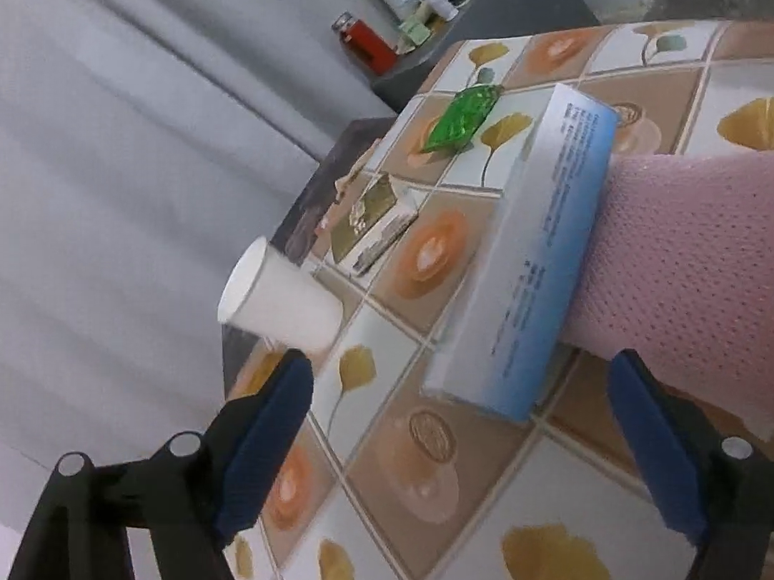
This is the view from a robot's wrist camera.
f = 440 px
Name the side of the green wrapper where the white paper cup is, right or left. left
If the photo were flipped vertically, which side would the blue-and-white carton at column 535, row 258 be on, left or right? right
If the picture were rotated 90 degrees to the right, would the white paper cup sit below or above the green wrapper? above
If you slide a sheet of paper down over the printed photo from its top edge, which of the white paper cup or the green wrapper gets hidden first? the green wrapper
